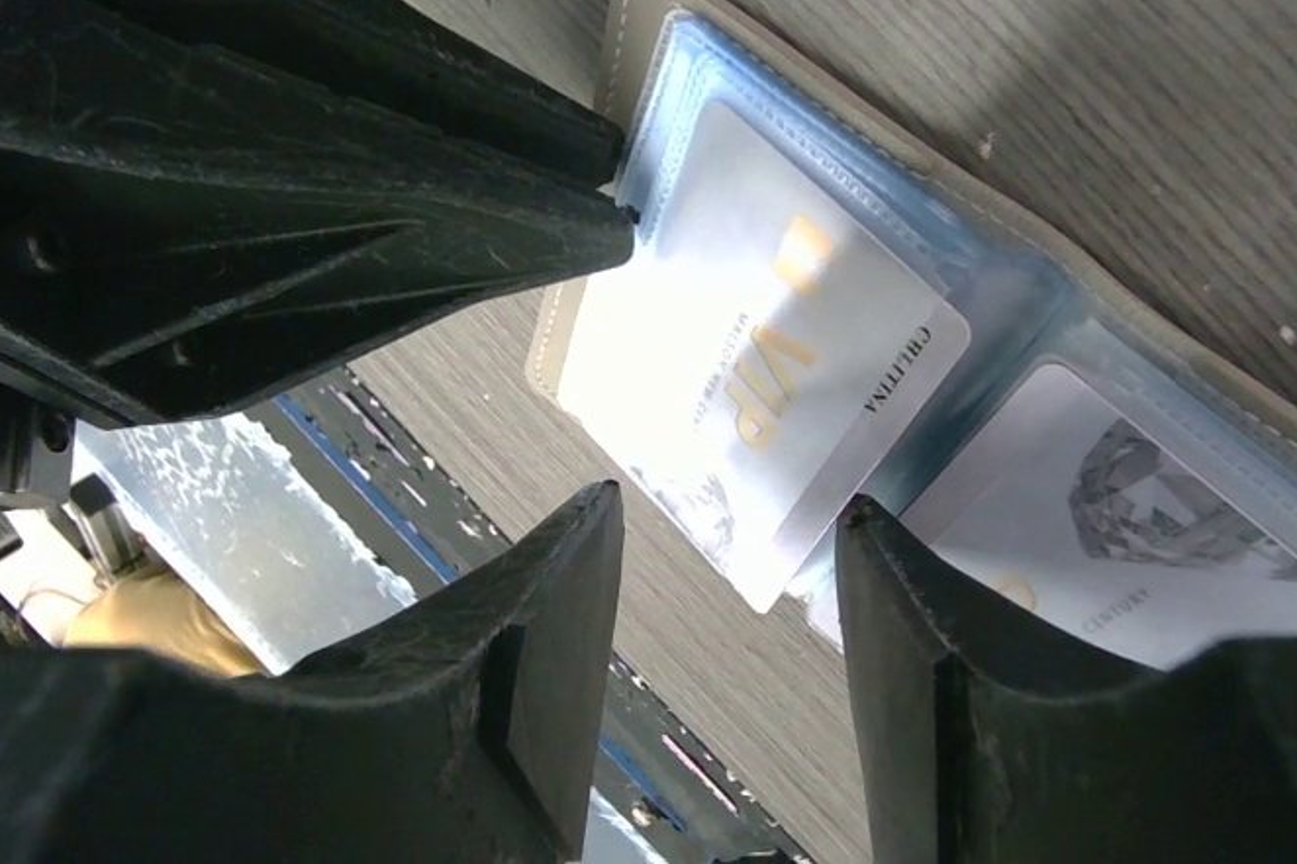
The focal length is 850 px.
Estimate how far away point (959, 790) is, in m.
0.068
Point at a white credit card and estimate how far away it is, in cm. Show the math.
Location: (767, 345)
Edges: (622, 267), (878, 462)
Span in the image = √((878 - 622)² + (462 - 267)²) = 322 px
Real span ≈ 5.7 cm
Depth = focal length × real span / span in the image = 850 × 5.7 / 322 = 15.0 cm
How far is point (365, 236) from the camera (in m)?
0.119
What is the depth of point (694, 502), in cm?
16.9
